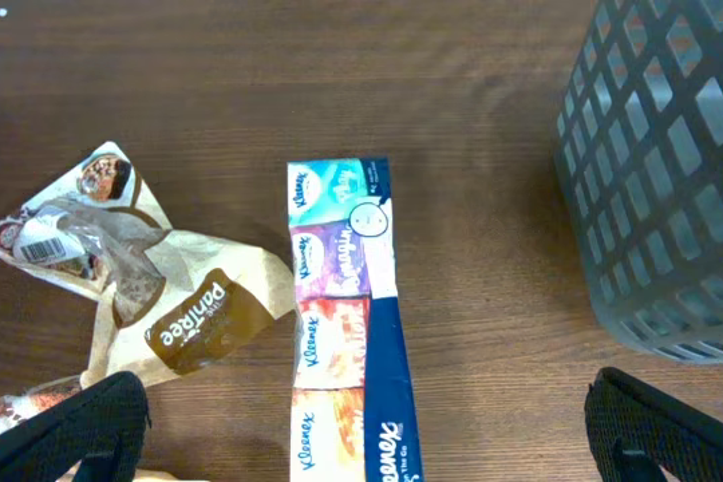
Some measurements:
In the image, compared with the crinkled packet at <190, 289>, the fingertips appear lower.
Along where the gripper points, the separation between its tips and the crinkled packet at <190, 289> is 0.176 meters.
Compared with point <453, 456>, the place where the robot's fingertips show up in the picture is higher.
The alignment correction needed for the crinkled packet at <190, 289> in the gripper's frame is 0.125 meters to the left and 0.085 meters down.
